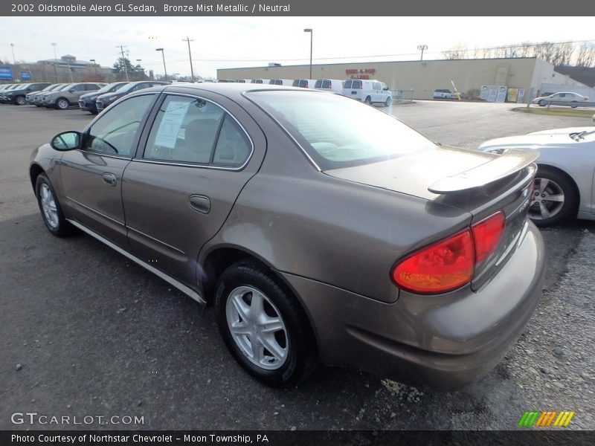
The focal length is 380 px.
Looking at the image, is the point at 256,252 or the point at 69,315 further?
the point at 69,315

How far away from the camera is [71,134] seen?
3.52 m

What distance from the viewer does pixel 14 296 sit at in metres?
3.00

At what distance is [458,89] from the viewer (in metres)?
59.1

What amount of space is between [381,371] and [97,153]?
9.43ft

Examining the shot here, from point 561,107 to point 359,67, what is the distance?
36727mm

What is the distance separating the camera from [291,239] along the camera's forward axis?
1746 millimetres

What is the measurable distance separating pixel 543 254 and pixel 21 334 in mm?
3383

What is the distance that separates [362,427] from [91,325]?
1.94 metres

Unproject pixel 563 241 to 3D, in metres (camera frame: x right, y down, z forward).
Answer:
(2.79, 0.19, 3.96)

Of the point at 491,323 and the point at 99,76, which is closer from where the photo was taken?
the point at 491,323

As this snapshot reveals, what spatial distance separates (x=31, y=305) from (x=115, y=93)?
17493mm

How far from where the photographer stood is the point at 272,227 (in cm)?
182

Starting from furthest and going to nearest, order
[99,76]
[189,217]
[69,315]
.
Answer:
[99,76], [69,315], [189,217]

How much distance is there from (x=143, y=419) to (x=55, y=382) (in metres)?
0.64

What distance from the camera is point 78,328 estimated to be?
2615 mm

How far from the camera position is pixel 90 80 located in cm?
6419

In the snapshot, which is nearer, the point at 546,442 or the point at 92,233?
the point at 546,442

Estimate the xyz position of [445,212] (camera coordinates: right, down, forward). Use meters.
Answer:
(0.59, -0.04, 1.52)

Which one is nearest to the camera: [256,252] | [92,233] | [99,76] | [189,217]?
[256,252]

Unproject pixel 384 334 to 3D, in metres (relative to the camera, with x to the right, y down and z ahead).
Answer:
(0.36, 0.46, 1.57)

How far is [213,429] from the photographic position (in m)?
1.88

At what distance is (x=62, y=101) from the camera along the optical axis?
79.6 ft
